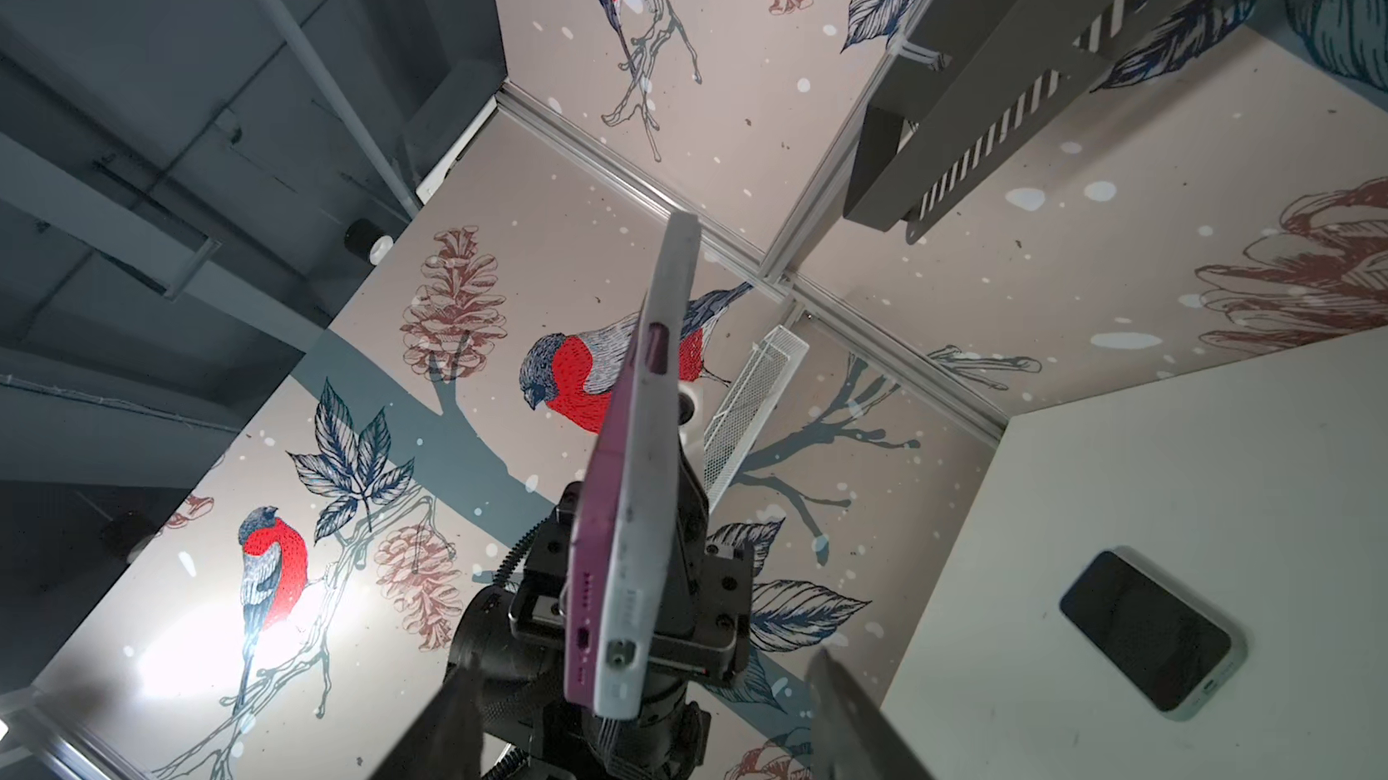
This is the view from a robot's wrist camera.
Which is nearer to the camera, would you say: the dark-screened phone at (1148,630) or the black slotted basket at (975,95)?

The black slotted basket

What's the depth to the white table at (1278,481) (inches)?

17.1in

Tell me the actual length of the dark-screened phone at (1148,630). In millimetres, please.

136mm

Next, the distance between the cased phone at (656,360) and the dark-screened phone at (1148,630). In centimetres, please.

54.9cm

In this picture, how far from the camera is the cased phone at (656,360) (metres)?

0.135m

